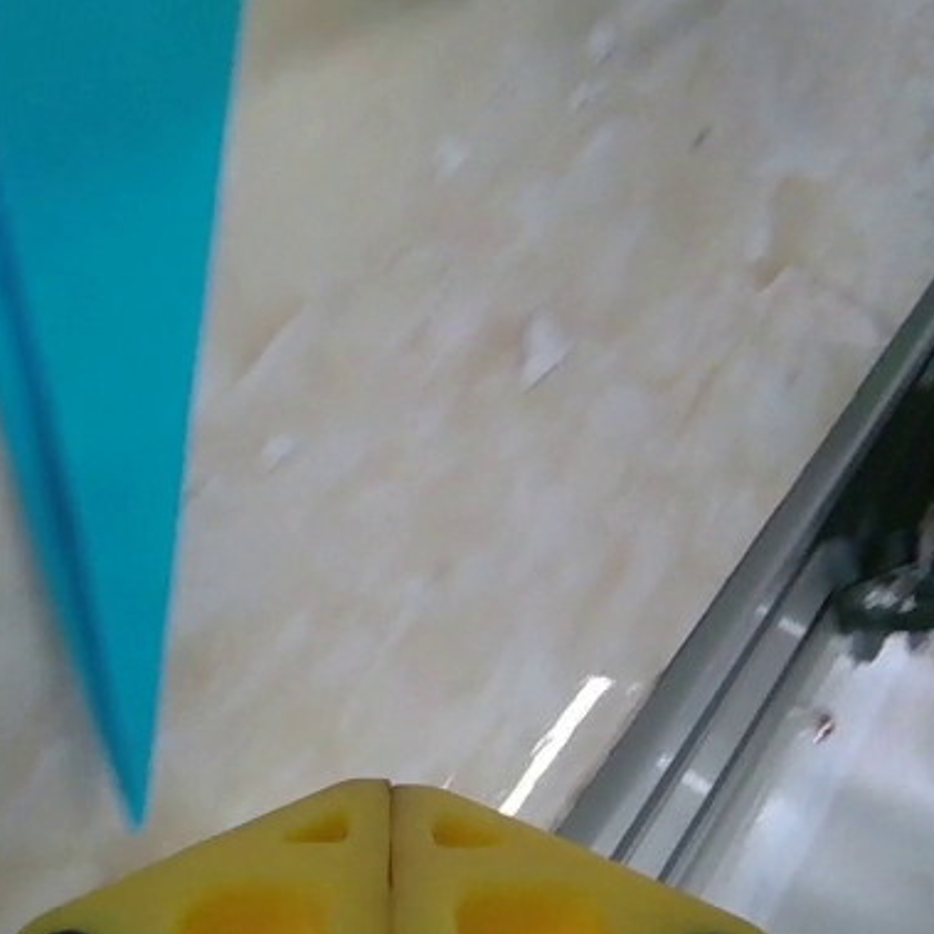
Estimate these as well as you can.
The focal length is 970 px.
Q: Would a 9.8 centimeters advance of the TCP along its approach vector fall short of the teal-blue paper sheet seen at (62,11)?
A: No
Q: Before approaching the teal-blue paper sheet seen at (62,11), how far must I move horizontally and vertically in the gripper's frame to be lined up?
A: It's 3.6 centimeters to the left and 7.2 centimeters up in the gripper's frame.
